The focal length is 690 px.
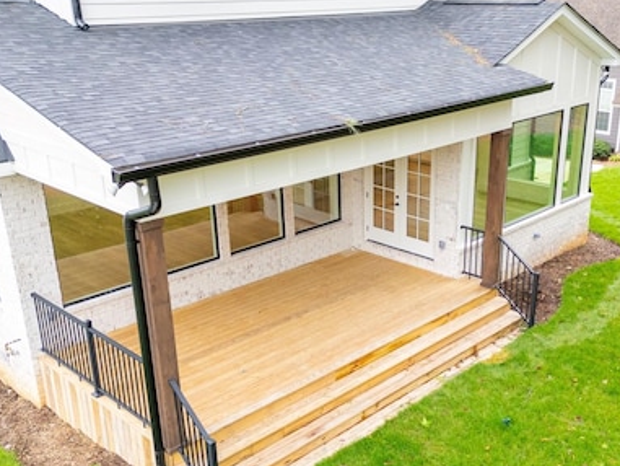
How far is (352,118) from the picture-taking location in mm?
7754

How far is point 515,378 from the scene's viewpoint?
9.13m

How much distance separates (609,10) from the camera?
2716 cm

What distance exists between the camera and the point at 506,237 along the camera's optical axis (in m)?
11.7

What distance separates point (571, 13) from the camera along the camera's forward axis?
11028 mm

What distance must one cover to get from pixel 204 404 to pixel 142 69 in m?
3.86

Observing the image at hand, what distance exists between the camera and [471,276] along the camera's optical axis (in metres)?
11.3

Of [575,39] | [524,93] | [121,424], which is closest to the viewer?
[121,424]

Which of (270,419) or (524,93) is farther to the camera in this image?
(524,93)

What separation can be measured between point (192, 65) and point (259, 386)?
389cm

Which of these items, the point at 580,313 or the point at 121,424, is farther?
the point at 580,313

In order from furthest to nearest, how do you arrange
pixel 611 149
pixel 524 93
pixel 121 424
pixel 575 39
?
pixel 611 149
pixel 575 39
pixel 524 93
pixel 121 424

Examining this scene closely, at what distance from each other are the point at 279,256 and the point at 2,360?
4.31 meters

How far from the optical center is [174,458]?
7456mm

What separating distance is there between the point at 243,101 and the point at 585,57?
7.42 meters

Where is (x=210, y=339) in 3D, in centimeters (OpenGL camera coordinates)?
(-134, -146, -962)

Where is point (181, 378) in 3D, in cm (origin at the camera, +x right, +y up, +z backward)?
(-158, -181, -875)

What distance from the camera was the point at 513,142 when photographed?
38.0ft

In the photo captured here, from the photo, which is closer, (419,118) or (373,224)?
(419,118)

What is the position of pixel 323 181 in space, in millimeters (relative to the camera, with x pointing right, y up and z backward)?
(251, 914, -12546)

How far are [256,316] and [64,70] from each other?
170 inches

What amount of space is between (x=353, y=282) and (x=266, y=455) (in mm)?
4155

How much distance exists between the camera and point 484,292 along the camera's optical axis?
10.8 m
